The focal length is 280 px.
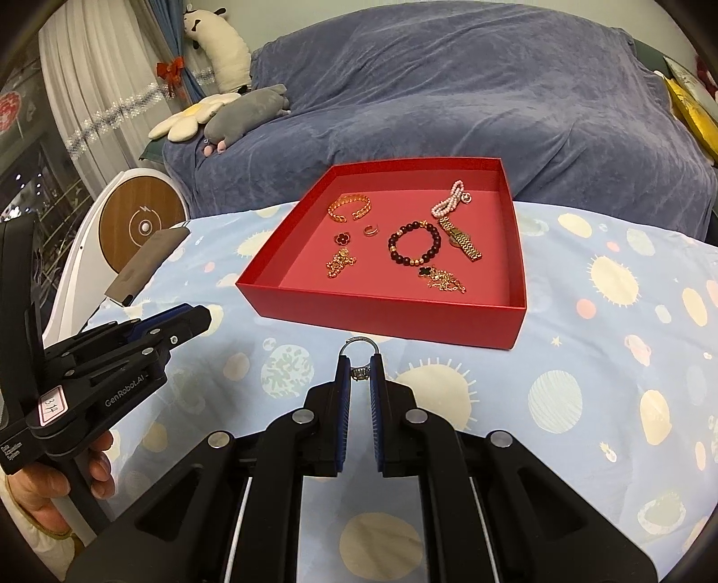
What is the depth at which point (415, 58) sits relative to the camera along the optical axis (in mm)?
769

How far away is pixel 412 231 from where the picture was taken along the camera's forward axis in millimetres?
305

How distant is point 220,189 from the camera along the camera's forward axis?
975 millimetres

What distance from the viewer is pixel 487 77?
70.2 cm

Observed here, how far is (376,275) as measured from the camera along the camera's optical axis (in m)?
0.273

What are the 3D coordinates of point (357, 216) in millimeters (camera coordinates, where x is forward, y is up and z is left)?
(346, 96, 2)

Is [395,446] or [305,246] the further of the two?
[305,246]

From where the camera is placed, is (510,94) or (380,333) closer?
(380,333)

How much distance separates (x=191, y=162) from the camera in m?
0.976

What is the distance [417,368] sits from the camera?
197 mm

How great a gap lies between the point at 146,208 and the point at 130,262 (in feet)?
2.060

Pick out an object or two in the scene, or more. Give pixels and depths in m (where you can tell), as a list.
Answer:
- silver ring [359,354]
- red tray [381,309]: 0.195 m

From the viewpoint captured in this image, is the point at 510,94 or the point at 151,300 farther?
the point at 510,94

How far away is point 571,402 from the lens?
0.465 ft

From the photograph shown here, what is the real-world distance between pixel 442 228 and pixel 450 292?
95 mm

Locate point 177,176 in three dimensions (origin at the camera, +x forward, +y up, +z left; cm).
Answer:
(98.2, 52.0, 82.9)

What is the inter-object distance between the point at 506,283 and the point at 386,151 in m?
0.614

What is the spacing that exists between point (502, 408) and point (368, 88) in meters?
1.172
